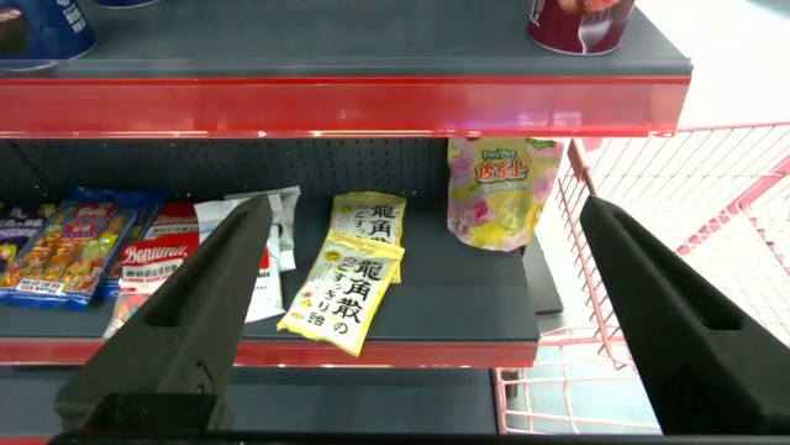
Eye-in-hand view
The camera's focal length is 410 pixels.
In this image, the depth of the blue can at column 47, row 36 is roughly 27.8 cm.
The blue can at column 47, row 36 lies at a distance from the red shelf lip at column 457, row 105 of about 28.0 cm.
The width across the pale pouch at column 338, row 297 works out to 11.9 cm.
